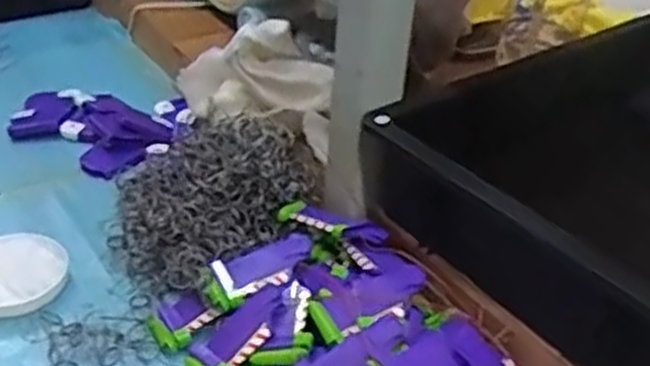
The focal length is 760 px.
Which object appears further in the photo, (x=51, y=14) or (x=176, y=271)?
(x=51, y=14)

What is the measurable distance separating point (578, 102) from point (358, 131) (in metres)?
0.26

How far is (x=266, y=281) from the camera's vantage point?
59.0cm

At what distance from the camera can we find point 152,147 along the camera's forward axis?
2.622 feet

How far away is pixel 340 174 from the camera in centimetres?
66.1

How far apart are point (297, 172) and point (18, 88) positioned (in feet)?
1.64

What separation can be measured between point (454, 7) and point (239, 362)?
1.498 ft

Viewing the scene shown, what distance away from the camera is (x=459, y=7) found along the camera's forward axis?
0.83 m

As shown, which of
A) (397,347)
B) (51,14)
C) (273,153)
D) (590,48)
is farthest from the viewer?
(51,14)

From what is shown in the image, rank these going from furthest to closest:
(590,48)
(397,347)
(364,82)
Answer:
(590,48)
(364,82)
(397,347)

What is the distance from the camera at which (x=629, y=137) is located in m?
0.80

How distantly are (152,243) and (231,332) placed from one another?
11.5cm

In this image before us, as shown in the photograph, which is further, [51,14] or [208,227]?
[51,14]

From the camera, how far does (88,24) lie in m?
1.10

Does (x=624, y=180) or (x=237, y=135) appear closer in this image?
(x=237, y=135)

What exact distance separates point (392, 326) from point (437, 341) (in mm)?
33

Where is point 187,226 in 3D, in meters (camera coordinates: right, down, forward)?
(-0.114, 0.036, 0.626)

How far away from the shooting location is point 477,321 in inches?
22.37

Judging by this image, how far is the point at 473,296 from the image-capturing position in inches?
22.61

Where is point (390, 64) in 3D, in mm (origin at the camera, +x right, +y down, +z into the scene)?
(49, -90, 593)

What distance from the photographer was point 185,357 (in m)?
0.57

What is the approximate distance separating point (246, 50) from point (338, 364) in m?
0.34

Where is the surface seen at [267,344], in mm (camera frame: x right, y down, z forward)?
(-43, 119, 559)
